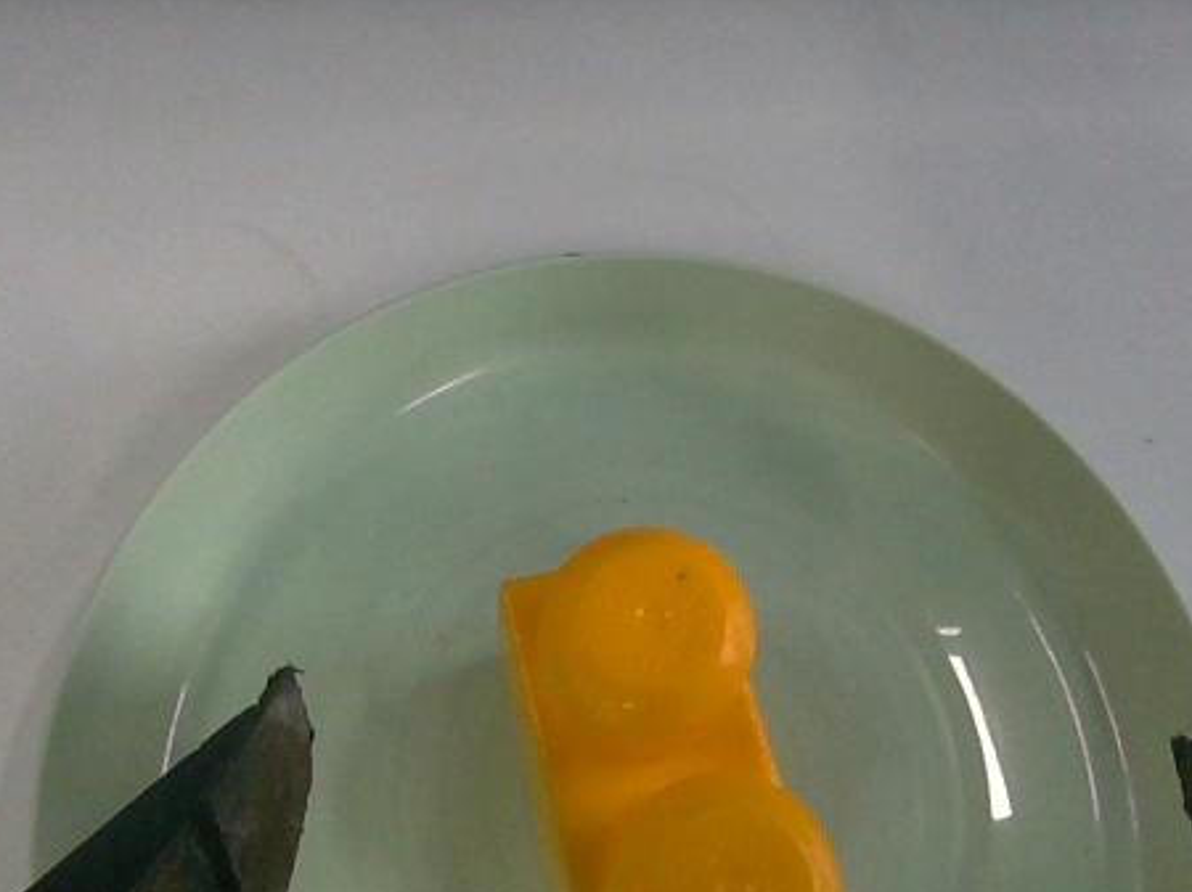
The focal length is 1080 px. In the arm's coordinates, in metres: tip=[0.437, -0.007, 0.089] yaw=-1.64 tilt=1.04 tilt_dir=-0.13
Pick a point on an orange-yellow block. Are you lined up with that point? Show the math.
Orange-yellow block: at (674, 787)
Spot straight below the gripper: (707, 805)
Gap right in the picture ~ -0.003 m
Gap up in the picture ~ 0.004 m
Picture right, in the arm's axes = (cos(yaw), sin(yaw)) = (cos(-1.64), sin(-1.64)) = (-0.069, -0.998)
Picture up, in the arm's axes = (-sin(yaw), cos(yaw)) = (0.998, -0.069)
Move = gap right * picture right + gap up * picture up = -0.003 * (-0.069, -0.998) + 0.004 * (0.998, -0.069) = (0.004, 0.003) m
New position = tip + move = (0.437, -0.007) + (0.004, 0.003) = (0.441, -0.004) m
Distance to move = sqrt(0.004**2 + 0.003**2) = 0.005 m
Lined up (within 0.02 m)? 0.005 < 0.02, so yes
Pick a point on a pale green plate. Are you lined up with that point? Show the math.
Pale green plate: at (356, 535)
Spot straight below the gripper: (707, 805)
Gap right in the picture ~ -0.052 m
Gap up in the picture ~ 0.057 m
Picture right, in the arm's axes = (cos(yaw), sin(yaw)) = (cos(-1.64), sin(-1.64)) = (-0.069, -0.998)
Picture up, in the arm's axes = (-sin(yaw), cos(yaw)) = (0.998, -0.069)
Move = gap right * picture right + gap up * picture up = -0.052 * (-0.069, -0.998) + 0.057 * (0.998, -0.069) = (0.060, 0.048) m
New position = tip + move = (0.437, -0.007) + (0.060, 0.048) = (0.497, 0.041) m
Distance to move = sqrt(0.060**2 + 0.048**2) = 0.077 m
Lined up (within 0.02 m)? 0.077 >= 0.02, so no
